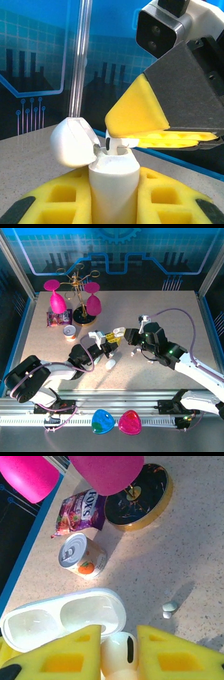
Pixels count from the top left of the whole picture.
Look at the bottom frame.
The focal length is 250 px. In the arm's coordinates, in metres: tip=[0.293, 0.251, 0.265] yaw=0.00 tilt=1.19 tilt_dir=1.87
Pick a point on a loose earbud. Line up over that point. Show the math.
Loose earbud: pixel (168, 609)
Going straight down, the gripper lands at: (120, 638)
Offset right in the picture ≈ -0.084 m (measured in the arm's xy plane; from this camera angle, the point appears right of the landing spot)
Offset up in the picture ≈ 0.108 m
Picture right, in the arm's axes = (cos(yaw), sin(yaw)) = (cos(0.00), sin(0.00)) = (1.000, 0.000)
Picture up, in the arm's axes = (-sin(yaw), cos(yaw)) = (0.000, 1.000)
Move = offset right × picture right + offset up × picture up = -0.084 × (1.000, 0.000) + 0.108 × (0.000, 1.000) = (-0.084, 0.108) m
New position = tip + move = (0.293, 0.251) + (-0.084, 0.108) = (0.209, 0.359) m
Length of the move = √((-0.084)² + 0.108²) = 0.137 m
Lined up before moving (within 0.02 m)? 0.137 ≥ 0.02, so no
